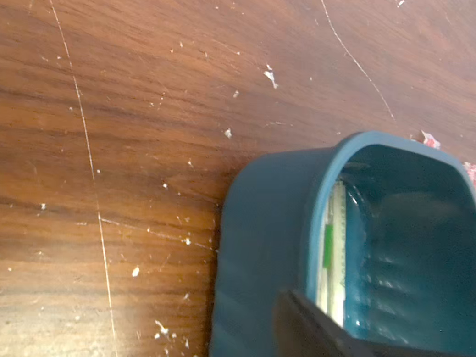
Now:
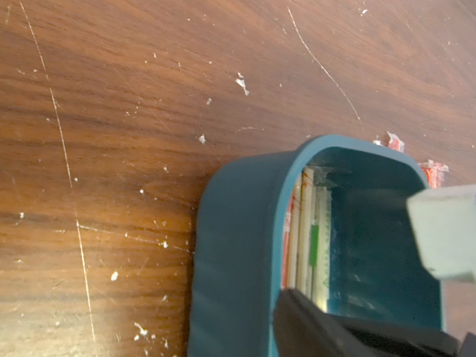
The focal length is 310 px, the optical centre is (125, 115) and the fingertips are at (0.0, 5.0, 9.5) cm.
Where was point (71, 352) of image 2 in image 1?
[91, 348]
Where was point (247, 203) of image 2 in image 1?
[278, 201]
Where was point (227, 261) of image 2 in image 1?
[255, 262]
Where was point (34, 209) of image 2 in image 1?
[55, 200]
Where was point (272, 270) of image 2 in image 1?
[308, 273]
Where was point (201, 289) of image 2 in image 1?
[224, 289]
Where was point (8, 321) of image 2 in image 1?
[28, 314]
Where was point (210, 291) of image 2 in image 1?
[234, 291]
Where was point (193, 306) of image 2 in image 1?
[215, 306]
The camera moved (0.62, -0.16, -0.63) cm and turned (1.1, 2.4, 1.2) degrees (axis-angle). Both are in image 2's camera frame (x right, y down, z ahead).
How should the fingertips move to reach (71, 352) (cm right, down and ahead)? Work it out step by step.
Match in image 1: (91, 348)
Lens distortion: small
Without the rotation = (91, 348) rotated by (-1.1, -2.4, -1.2) degrees = (82, 360)
Parallax in x = 82 - 71 = 11 px
Pixels from centre = 82 - 125 = -43 px
Depth = (focal length · move right - pixels from centre · move ahead) / parallax = (310 · 0.62 - (-43) · (-0.63)) / 11 = (192.2 - 27.09) / 11 = 165.11 / 11 = 15.0 cm
Right of the camera ≈ -2.6 cm
Down from the camera ≈ 10.7 cm
Offset = (right, down, depth) - fingertips = (-2.6, 10.7, 15.0) - (0.0, 5.0, 9.5) = (-2.6, 5.7, 5.5) cm
Between the fingers? no
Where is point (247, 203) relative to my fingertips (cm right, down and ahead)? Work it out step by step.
Match in image 1: (278, 201)
Lens distortion: small
Without the rotation = (278, 201) rotated by (-1.1, -2.4, -1.2) degrees = (265, 203)
Parallax in x = 265 - 247 = 18 px
Pixels from centre = 265 - 125 = 140 px
Depth = (focal length · move right - pixels from centre · move ahead) / parallax = (310 · 0.62 - 140 · (-0.63)) / 18 = (192.2 - (-88.2)) / 18 = 280.4 / 18 = 15.6 cm
Right of the camera ≈ 6.2 cm
Down from the camera ≈ 4.1 cm
Offset = (right, down, depth) - fingertips = (6.2, 4.1, 15.6) - (0.0, 5.0, 9.5) = (6.2, -0.9, 6.1) cm
Between the fingers? no
